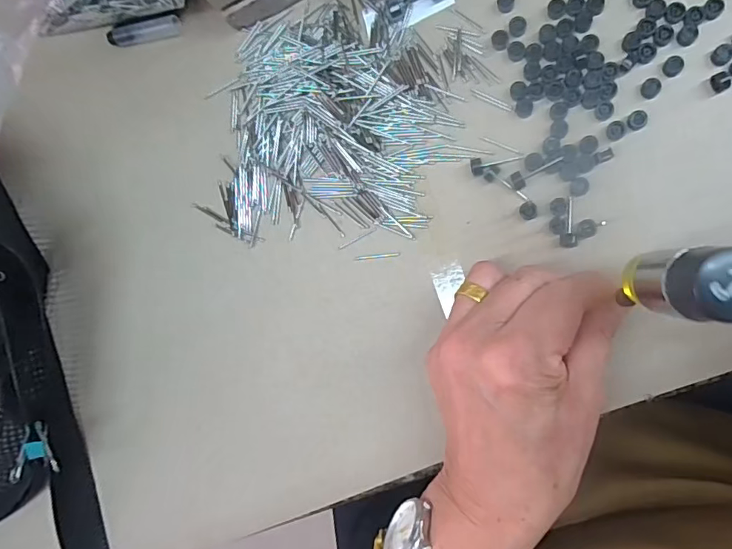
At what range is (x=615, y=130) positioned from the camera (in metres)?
0.237

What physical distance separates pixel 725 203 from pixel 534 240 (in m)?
0.091

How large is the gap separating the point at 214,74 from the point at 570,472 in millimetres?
290

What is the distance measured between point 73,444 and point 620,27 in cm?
37.6

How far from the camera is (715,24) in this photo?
223mm

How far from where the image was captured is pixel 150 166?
323 mm

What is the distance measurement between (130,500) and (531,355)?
10.15 inches

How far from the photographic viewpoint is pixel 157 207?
1.035ft

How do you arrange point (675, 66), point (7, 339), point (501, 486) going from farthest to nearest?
point (7, 339) > point (675, 66) > point (501, 486)

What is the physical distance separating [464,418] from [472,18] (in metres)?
0.205

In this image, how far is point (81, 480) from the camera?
0.313 metres

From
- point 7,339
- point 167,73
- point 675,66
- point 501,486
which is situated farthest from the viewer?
point 167,73

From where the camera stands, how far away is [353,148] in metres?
0.276

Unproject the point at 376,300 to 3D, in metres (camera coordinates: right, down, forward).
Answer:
(0.007, 0.014, 0.275)

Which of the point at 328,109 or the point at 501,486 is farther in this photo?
the point at 328,109

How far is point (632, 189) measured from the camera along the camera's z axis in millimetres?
235

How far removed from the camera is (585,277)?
213 millimetres

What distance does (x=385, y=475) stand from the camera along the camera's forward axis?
271mm

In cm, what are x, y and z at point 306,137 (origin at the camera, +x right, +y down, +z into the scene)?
(-3.2, -7.7, 28.4)

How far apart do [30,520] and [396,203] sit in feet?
0.947

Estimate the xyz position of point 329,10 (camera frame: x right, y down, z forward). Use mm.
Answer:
(-19, -148, 281)

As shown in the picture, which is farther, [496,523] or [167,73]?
[167,73]

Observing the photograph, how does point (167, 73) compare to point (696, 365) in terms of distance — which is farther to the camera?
point (167, 73)
